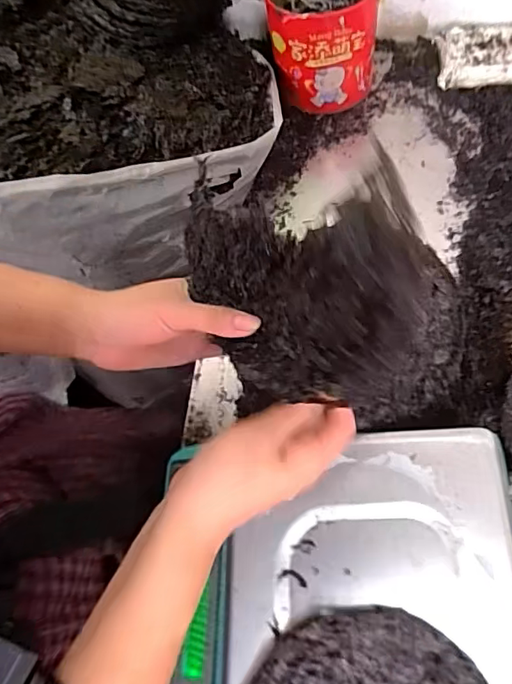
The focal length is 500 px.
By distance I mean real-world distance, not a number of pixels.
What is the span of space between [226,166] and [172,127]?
0.298ft

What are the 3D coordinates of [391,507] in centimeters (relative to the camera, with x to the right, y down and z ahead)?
(11.6, 13.3, 44.0)

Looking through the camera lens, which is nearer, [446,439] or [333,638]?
[333,638]

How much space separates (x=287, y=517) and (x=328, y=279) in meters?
0.242

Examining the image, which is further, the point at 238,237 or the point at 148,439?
the point at 148,439

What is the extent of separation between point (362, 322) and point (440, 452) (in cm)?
22.9

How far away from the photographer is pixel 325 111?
766 mm

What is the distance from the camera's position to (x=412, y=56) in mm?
788

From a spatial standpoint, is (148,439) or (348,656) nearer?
(348,656)

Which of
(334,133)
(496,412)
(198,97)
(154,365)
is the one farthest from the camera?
(334,133)

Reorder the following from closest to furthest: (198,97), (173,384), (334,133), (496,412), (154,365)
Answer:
1. (154,365)
2. (496,412)
3. (198,97)
4. (334,133)
5. (173,384)

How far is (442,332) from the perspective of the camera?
48.7cm

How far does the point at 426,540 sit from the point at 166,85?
63.8cm

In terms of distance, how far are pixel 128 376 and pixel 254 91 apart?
0.620 m

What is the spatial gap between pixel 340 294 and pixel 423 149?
0.571 meters

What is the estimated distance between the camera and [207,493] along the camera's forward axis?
0.311m

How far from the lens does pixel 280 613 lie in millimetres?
431

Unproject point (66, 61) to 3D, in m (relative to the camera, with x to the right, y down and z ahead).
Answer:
(-0.263, -0.393, 0.674)

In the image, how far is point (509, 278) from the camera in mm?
632

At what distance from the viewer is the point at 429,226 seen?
688 mm

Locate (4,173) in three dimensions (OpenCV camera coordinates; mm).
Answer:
(-309, -215, 636)

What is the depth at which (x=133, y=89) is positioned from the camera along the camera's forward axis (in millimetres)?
655

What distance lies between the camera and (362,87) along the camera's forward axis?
0.747m
